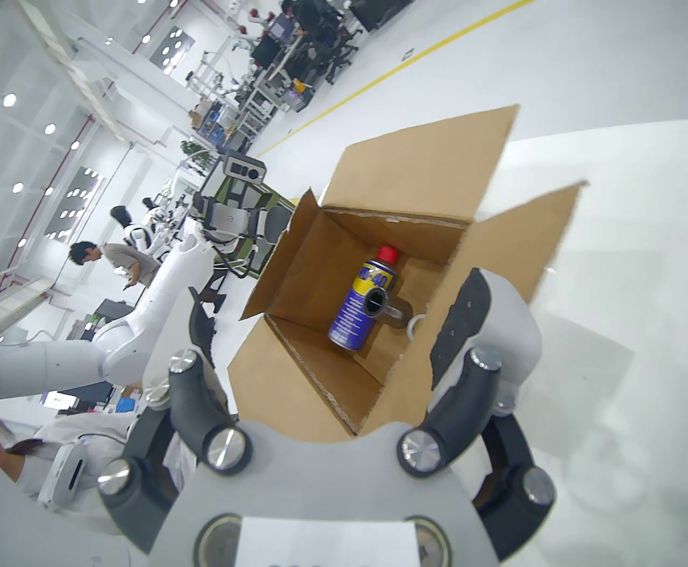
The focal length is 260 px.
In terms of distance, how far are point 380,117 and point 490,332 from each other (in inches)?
108.11

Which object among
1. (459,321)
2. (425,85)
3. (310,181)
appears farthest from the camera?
(310,181)

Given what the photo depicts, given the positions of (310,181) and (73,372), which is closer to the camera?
(73,372)

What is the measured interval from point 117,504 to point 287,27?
18.528 feet

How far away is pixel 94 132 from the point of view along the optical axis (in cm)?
528.5

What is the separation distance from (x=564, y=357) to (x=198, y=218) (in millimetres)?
493

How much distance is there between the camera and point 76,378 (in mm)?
429

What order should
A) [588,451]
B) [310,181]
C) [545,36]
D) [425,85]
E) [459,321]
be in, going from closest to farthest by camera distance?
[459,321] < [588,451] < [545,36] < [425,85] < [310,181]

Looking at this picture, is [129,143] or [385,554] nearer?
[385,554]

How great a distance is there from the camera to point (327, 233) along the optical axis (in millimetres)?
514

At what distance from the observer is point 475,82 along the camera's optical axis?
5.141 feet

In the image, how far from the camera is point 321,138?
3.290 meters

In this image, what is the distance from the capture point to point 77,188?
5.263 m

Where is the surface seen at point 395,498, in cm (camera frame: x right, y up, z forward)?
(1.3, -4.6, 5.1)

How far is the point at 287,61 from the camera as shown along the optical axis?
4058mm

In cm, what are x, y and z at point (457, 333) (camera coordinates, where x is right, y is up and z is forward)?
(4.3, -2.0, 8.8)

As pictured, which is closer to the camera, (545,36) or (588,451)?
(588,451)

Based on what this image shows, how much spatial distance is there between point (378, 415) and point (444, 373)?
0.173m

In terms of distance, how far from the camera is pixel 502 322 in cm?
7.6

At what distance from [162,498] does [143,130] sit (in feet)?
25.384

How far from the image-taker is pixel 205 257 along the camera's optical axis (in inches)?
19.52

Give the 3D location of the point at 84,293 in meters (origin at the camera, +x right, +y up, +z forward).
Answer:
(-5.167, -0.364, 5.106)

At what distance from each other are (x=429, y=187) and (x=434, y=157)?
3.8 centimetres
